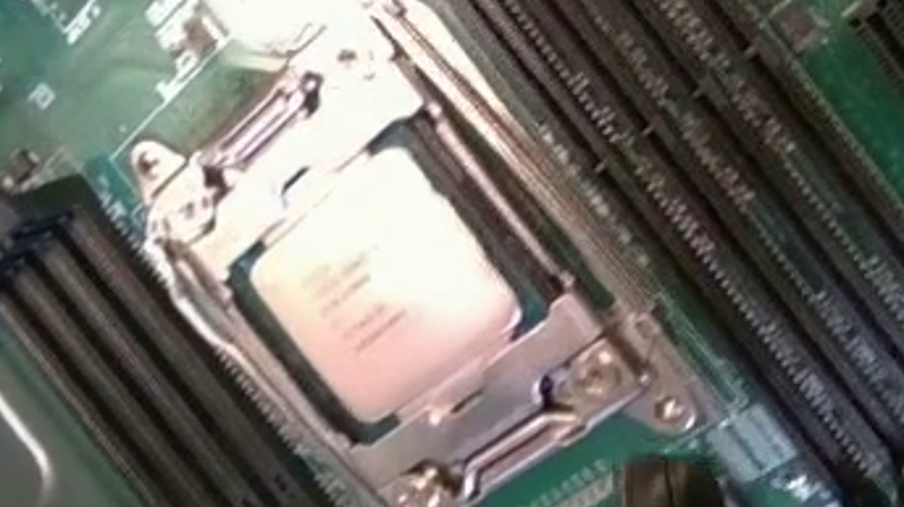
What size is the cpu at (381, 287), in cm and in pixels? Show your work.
Physical span ≈ 3.8 cm
Endpoints: (315, 208), (451, 371)
Span in pixels = √((451 - 315)² + (371 - 208)²) = 212 px
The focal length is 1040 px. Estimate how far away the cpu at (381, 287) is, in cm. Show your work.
Depth = focal length · physical span / span in pixels = 1040 · 3.8 / 212 = 18.6 cm
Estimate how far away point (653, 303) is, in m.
0.177
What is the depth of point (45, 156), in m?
0.209
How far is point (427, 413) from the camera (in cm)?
18.9
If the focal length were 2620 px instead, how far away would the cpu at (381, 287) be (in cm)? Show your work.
Depth = focal length · physical span / span in pixels = 2620 · 3.8 / 212 = 47.0 cm
